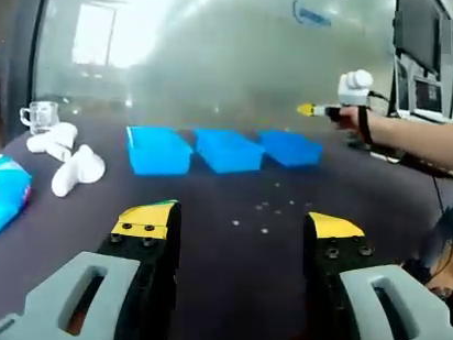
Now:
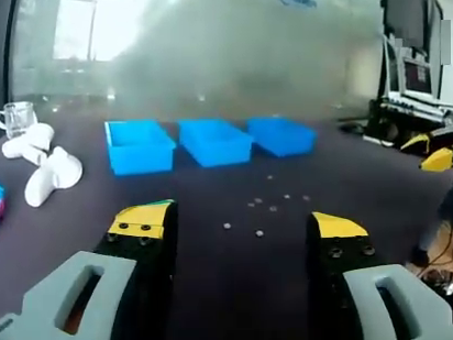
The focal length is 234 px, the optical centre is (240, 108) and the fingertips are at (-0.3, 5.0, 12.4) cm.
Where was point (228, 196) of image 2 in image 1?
[237, 200]
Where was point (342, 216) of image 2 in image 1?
[339, 216]
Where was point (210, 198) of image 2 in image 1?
[221, 201]
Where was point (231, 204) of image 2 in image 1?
[239, 207]
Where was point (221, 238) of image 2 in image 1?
[227, 239]
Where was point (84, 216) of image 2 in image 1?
[104, 209]
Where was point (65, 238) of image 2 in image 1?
[86, 228]
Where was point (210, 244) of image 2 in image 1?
[216, 245]
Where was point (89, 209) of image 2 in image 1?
[109, 204]
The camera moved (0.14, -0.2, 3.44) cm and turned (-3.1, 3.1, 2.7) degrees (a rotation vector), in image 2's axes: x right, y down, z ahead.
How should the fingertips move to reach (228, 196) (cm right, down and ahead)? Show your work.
Match in image 1: (237, 200)
Lens distortion: too large to triangulate
Depth by eye ≈ 34.5 cm
Right of the camera ≈ -2.0 cm
Down from the camera ≈ 13.6 cm
Offset = (right, down, depth) - fingertips = (-2.0, 13.6, 34.5) - (-0.3, 5.0, 12.4) = (-1.7, 8.6, 22.1) cm
Between the fingers? no
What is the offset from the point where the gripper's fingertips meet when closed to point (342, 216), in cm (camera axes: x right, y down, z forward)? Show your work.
Match in image 1: (339, 216)
Lens distortion: too large to triangulate
Depth by eye ≈ 30.0 cm
Right of the camera ≈ 15.2 cm
Down from the camera ≈ 16.1 cm
Offset = (right, down, depth) - fingertips = (15.2, 16.1, 30.0) - (-0.3, 5.0, 12.4) = (15.5, 11.1, 17.6) cm
Between the fingers? no
